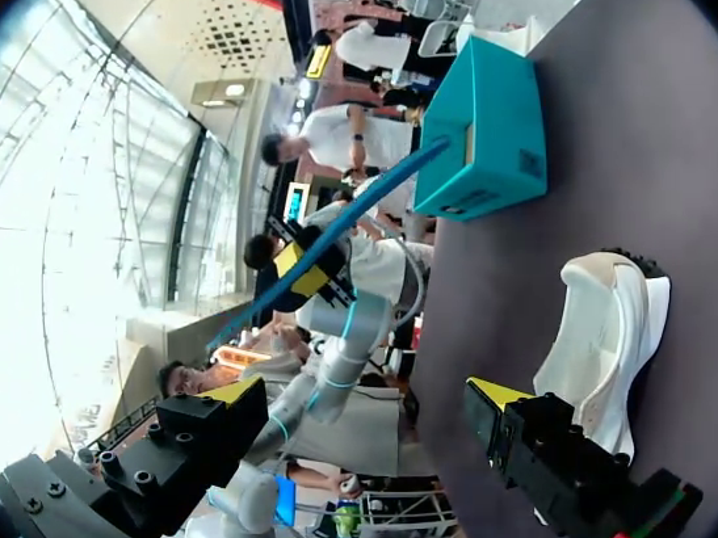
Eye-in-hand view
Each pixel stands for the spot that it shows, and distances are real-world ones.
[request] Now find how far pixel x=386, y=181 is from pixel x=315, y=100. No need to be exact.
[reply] 6.97 m
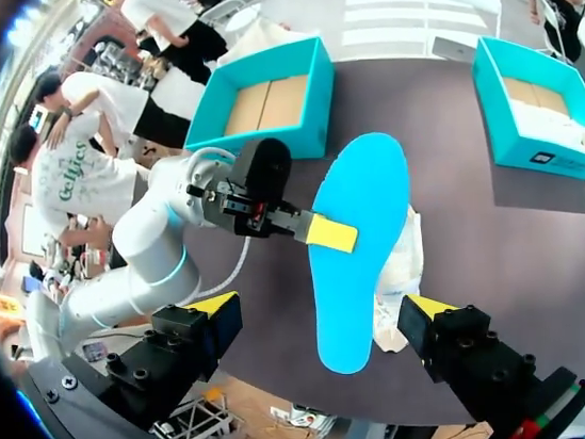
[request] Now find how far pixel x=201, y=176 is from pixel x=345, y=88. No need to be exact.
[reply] 0.47 m
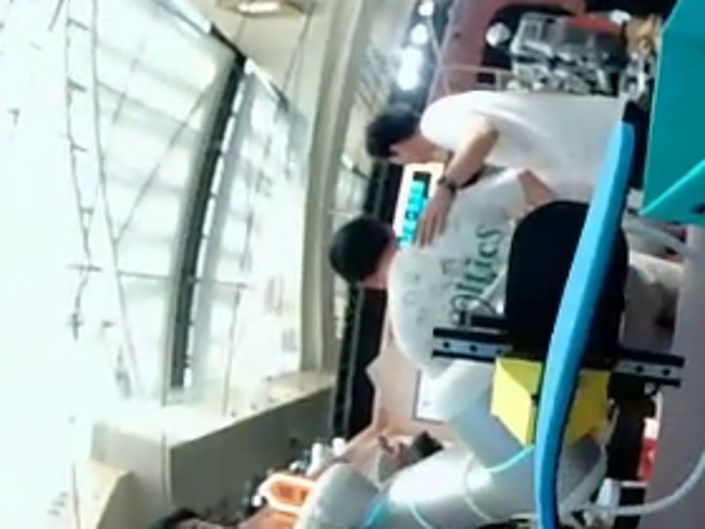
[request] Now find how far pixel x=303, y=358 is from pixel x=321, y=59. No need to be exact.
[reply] 4.17 m
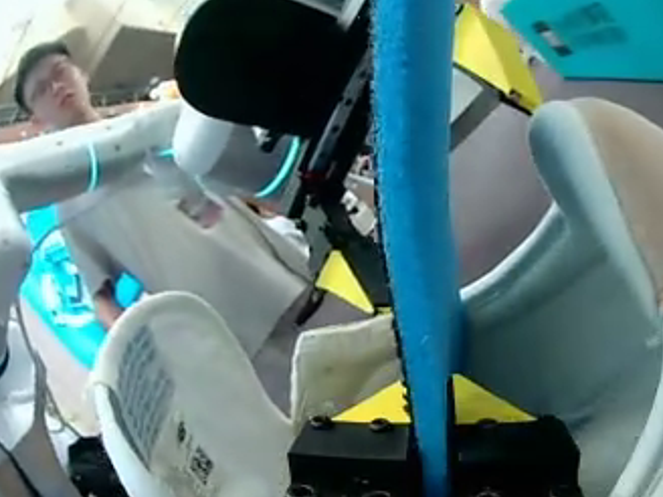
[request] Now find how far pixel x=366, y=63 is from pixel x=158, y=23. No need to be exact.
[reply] 6.11 m
